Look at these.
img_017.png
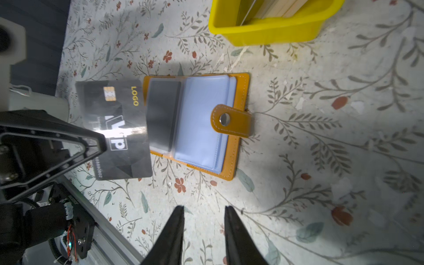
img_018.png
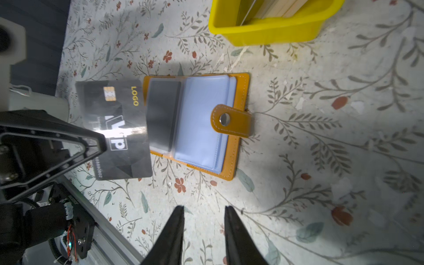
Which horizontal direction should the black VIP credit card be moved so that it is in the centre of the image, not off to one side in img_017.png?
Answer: right
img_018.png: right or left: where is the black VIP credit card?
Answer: left
